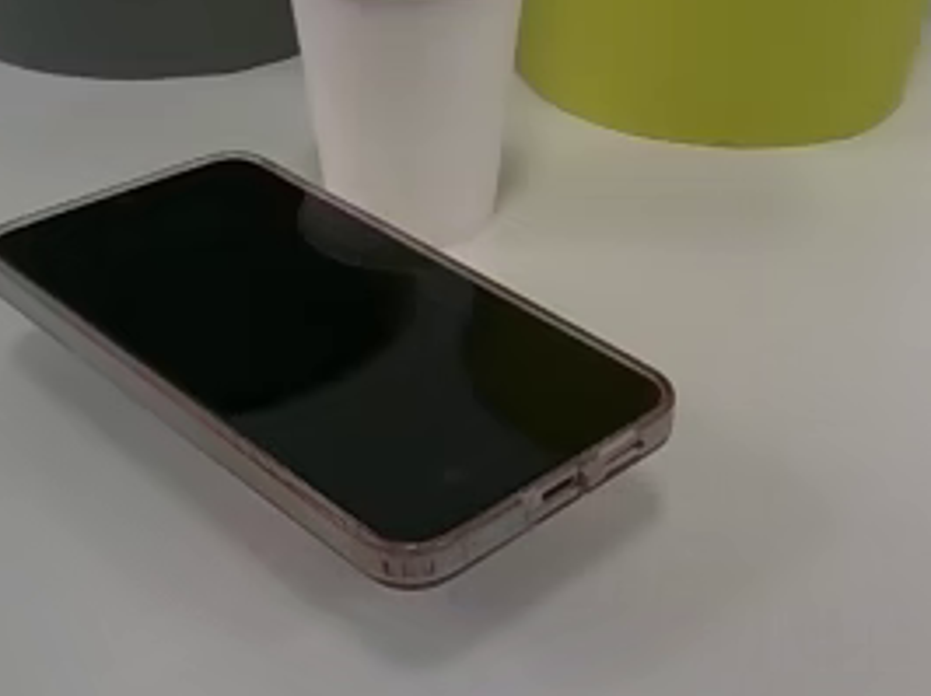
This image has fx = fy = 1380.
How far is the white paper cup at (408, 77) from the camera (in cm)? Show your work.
Physical size ≈ 5.6 cm
Opposite edges: (307, 62), (504, 92)
Apparent size = √((504 − 307)² + (92 − 62)²) = 199 px
Distance from the camera = focal length × physical size ÷ apparent size = 1380 × 5.6 ÷ 199 = 38.8 cm
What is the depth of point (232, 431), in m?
0.272
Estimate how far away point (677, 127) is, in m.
0.494
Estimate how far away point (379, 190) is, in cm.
40.4
